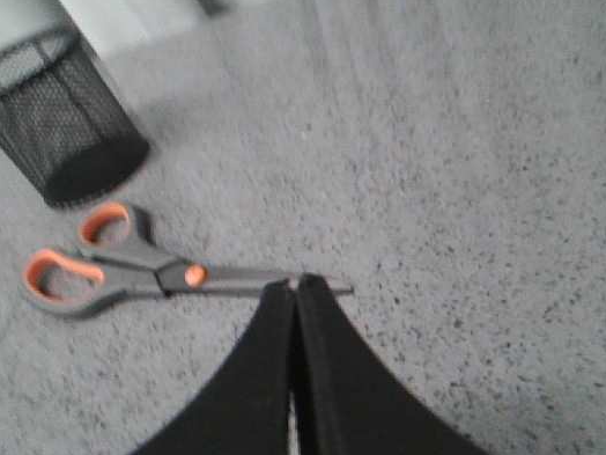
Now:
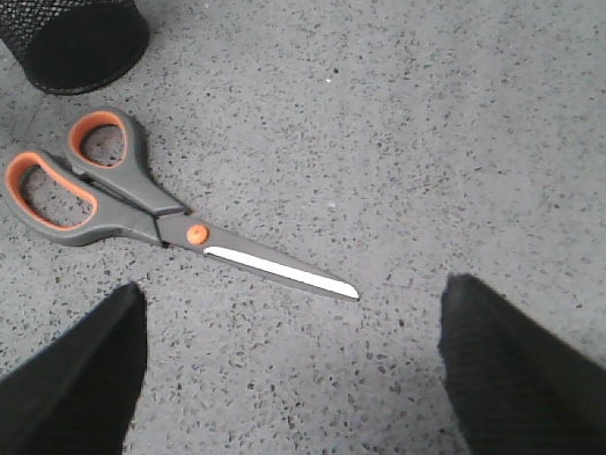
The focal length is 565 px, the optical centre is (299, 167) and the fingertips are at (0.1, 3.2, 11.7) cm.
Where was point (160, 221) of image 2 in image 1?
[161, 274]
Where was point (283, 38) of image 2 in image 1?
[262, 117]
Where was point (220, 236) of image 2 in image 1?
[217, 273]
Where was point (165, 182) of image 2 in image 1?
[166, 246]
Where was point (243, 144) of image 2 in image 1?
[234, 200]
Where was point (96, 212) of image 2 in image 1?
[103, 282]
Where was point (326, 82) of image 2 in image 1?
[302, 136]
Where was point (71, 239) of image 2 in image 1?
[82, 310]
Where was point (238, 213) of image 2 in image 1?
[233, 252]
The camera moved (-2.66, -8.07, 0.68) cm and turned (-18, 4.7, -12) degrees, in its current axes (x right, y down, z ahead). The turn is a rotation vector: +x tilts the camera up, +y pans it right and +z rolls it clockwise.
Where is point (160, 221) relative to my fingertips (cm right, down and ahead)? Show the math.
In image 1: (161, 274)
Lens distortion: small
Without the rotation = (161, 274) rotated by (18, -4.7, 12) degrees = (110, 60)
Parallax in y = 60 - 221 = -161 px
Pixels from centre = 60 - 167 = -107 px
Depth = (focal length * move down - pixels from centre * move ahead) / parallax = (565 * (-8.07) - (-107) * 0.68) / (-161) = (-4559.55 - (-72.76)) / (-161) = -4486.79 / (-161) = 27.9 cm
Right of the camera = (x - centre x) * depth / focal length = (160 - 299) * 27.9 / 565 = -6.9 cm
Down from the camera = (y - centre y) * depth / focal length = (221 - 167) * 27.9 / 565 = 2.7 cm
Offset = (right, down, depth) - fingertips = (-6.9, 2.7, 27.9) - (0.1, 3.2, 11.7) = (-7.0, -0.5, 16.2) cm
Between the fingers? no
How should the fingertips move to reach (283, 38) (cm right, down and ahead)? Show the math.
In image 1: (262, 117)
Lens distortion: small
Without the rotation = (262, 117) rotated by (18, -4.7, 12) degrees = (242, -86)
Parallax in y = -86 - 38 = -124 px
Pixels from centre = -86 - 167 = -253 px
Depth = (focal length * move down - pixels from centre * move ahead) / parallax = (565 * (-8.07) - (-253) * 0.68) / (-124) = (-4559.55 - (-172.04)) / (-124) = -4387.51 / (-124) = 35.4 cm
Right of the camera = (x - centre x) * depth / focal length = (283 - 299) * 35.4 / 565 = -1.0 cm
Down from the camera = (y - centre y) * depth / focal length = (38 - 167) * 35.4 / 565 = -8.1 cm
Offset = (right, down, depth) - fingertips = (-1.0, -8.1, 35.4) - (0.1, 3.2, 11.7) = (-1.1, -11.3, 23.7) cm
Between the fingers? no
